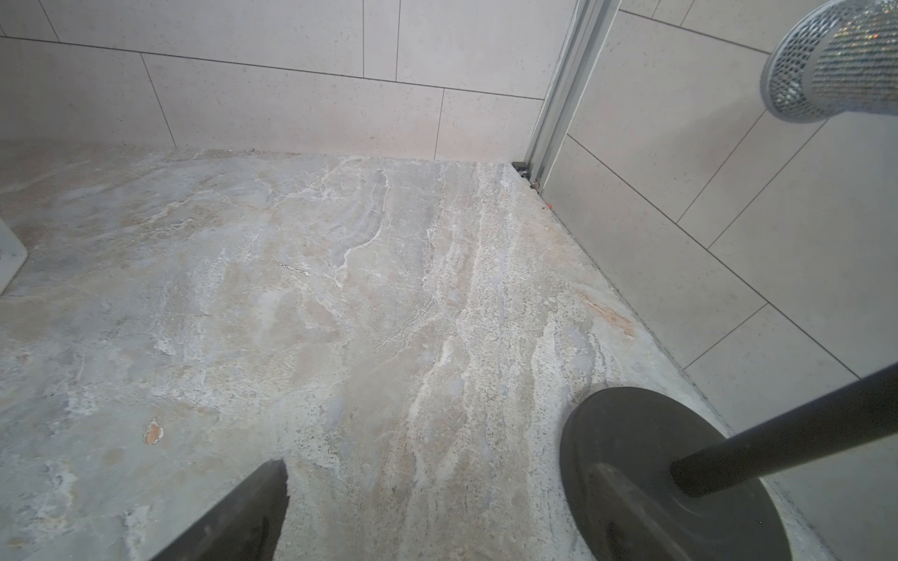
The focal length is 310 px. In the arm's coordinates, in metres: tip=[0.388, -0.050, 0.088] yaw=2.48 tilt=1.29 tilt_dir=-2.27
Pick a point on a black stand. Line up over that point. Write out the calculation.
Black stand: pixel (647, 465)
Spot straight below the gripper: (416, 541)
Gap right in the image ≈ 0.121 m
Gap up in the image ≈ 0.031 m
Image right, in the arm's axes = (cos(yaw), sin(yaw)) = (cos(2.48), sin(2.48)) = (-0.789, 0.614)
Image up, in the arm's axes = (-sin(yaw), cos(yaw)) = (-0.614, -0.789)
Move = gap right · image right + gap up · image up = 0.121 · (-0.789, 0.614) + 0.031 · (-0.614, -0.789) = (-0.115, 0.050) m
Target = tip + move = (0.388, -0.050) + (-0.115, 0.050) = (0.273, 0.000) m
Length of the move = √((-0.115)² + 0.050²) = 0.125 m
Lined up to begin with (within 0.02 m)? 0.125 ≥ 0.02, so no
